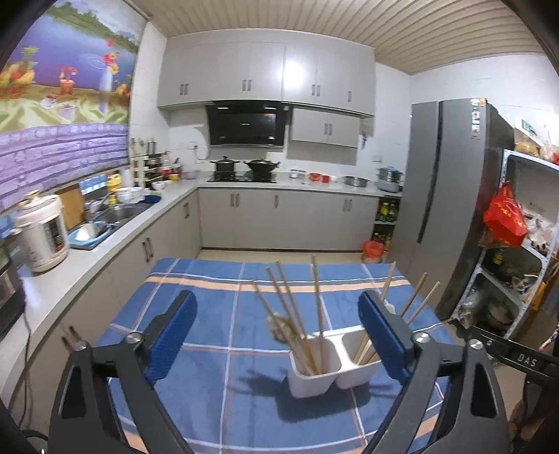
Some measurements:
Input: Depth estimate for the point at [325, 139], please. [metres]
Output: ~2.20 metres
Input: Locate a blue plaid tablecloth with one point. Write "not visible" for anything that's not in the picture.
Output: [217, 314]
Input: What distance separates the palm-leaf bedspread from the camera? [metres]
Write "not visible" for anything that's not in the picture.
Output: not visible
Input: Give a pixel on a white two-compartment plastic utensil holder, and its distance along the optical axis in metres. Write "not visible" for anything that's not in the picture.
Output: [316, 370], 0.28 metres
